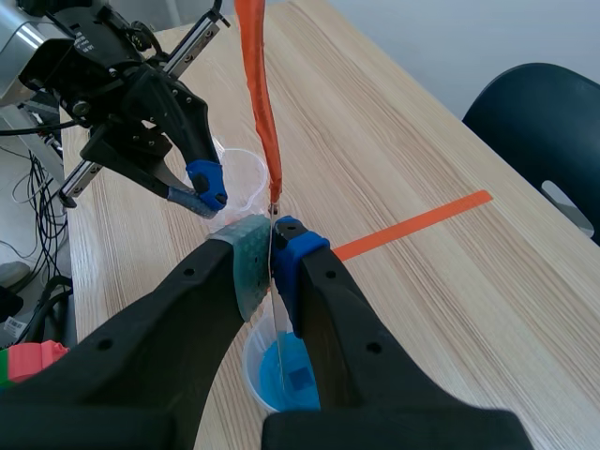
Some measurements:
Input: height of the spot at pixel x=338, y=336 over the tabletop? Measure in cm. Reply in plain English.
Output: The spot at pixel x=338, y=336 is 32.1 cm above the tabletop.
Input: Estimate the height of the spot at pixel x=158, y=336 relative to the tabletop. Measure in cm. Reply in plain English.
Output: The spot at pixel x=158, y=336 is 32.2 cm above the tabletop.
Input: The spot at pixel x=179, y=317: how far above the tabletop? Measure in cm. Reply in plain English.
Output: Relative to the tabletop, the height of the spot at pixel x=179, y=317 is 31.7 cm.
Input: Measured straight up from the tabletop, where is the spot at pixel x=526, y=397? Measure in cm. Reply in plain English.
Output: Relative to the tabletop, the height of the spot at pixel x=526, y=397 is 0.0 cm.
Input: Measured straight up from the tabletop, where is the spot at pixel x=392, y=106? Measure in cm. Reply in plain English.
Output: Relative to the tabletop, the height of the spot at pixel x=392, y=106 is 0.0 cm.
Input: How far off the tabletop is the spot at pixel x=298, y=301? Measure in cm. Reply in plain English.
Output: The spot at pixel x=298, y=301 is 29.2 cm above the tabletop.
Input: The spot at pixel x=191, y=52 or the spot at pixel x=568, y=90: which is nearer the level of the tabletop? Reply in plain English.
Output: Of the spot at pixel x=191, y=52 and the spot at pixel x=568, y=90, the spot at pixel x=568, y=90 is lower.
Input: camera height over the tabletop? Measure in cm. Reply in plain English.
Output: The lens's height over the tabletop is 39.1 cm.
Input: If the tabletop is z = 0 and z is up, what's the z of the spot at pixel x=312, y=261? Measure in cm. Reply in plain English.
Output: Relative to the tabletop, the height of the spot at pixel x=312, y=261 is 30.5 cm.
